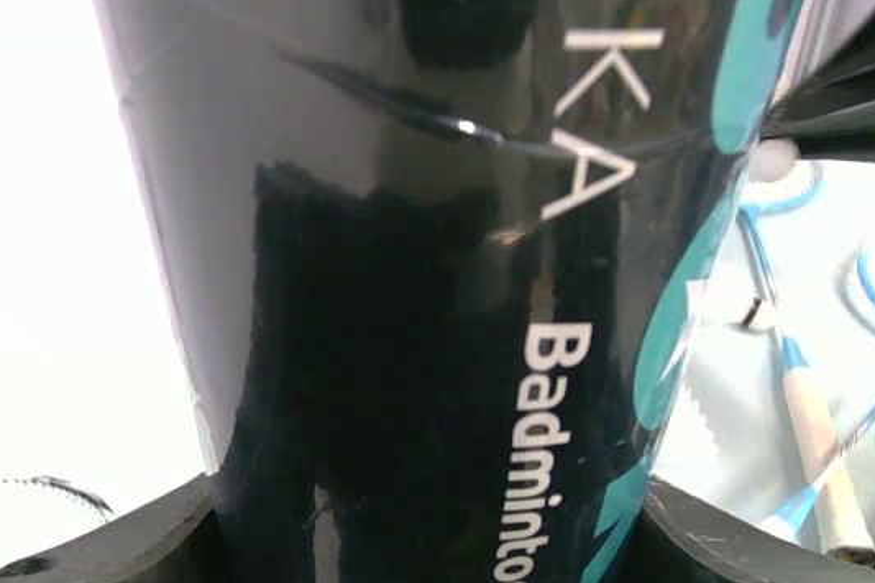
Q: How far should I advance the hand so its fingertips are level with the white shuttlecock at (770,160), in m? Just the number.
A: 0.253
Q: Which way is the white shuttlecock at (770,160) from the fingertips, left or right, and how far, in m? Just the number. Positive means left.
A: -0.199
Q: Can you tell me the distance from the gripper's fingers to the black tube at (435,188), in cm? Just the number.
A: 10.3
